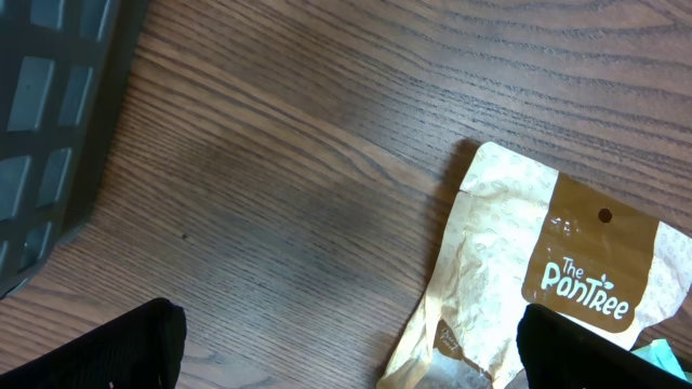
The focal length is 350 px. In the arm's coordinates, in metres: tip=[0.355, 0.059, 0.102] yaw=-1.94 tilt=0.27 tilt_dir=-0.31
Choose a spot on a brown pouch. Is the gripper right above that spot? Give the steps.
Brown pouch: pixel (548, 244)
Going straight down, the gripper lands at: (349, 218)
Error right in the image ≈ 0.099 m
Error up in the image ≈ -0.004 m
Image right, in the arm's axes = (cos(yaw), sin(yaw)) = (cos(-1.94), sin(-1.94)) = (-0.361, -0.933)
Image up, in the arm's axes = (-sin(yaw), cos(yaw)) = (0.933, -0.361)
Move = error right × image right + error up × image up = 0.099 × (-0.361, -0.933) + (-0.004) × (0.933, -0.361) = (-0.039, -0.091) m
New position = tip + move = (0.355, 0.059) + (-0.039, -0.091) = (0.316, -0.032) m
Length of the move = √((-0.039)² + (-0.091)²) = 0.099 m
Lined up (within 0.02 m)? 0.099 ≥ 0.02, so no
